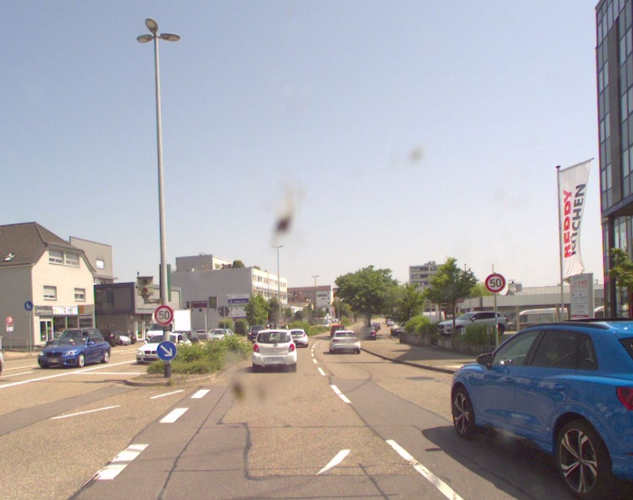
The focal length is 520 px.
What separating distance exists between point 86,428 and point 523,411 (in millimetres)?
6218

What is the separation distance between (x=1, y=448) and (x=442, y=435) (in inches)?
238

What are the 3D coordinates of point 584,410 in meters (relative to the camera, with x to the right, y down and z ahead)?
(2.30, 1.40, 4.73)

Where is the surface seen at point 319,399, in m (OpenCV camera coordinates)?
(0.03, 3.28, 11.38)

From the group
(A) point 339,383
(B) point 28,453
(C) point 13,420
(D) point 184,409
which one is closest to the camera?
(B) point 28,453

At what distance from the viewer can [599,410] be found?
4.50 m

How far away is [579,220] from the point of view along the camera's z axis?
2041 centimetres

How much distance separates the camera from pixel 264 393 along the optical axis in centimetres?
1239

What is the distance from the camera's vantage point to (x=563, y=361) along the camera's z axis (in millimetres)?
6163

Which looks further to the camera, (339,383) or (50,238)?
(50,238)

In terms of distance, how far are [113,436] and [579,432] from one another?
5.81 m

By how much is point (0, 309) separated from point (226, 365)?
36726mm

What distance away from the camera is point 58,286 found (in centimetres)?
4760

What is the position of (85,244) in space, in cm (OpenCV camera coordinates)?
(-3076, -84, 6639)

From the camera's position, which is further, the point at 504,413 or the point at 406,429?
the point at 406,429

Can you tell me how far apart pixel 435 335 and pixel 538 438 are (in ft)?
102

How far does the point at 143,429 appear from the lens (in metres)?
7.52

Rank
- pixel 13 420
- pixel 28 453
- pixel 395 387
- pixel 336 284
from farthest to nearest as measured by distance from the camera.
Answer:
pixel 336 284
pixel 395 387
pixel 13 420
pixel 28 453

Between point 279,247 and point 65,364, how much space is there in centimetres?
3933

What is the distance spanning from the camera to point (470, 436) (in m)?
7.09

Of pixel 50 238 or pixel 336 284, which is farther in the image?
pixel 336 284

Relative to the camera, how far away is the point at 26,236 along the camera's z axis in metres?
48.4

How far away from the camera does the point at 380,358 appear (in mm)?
27018
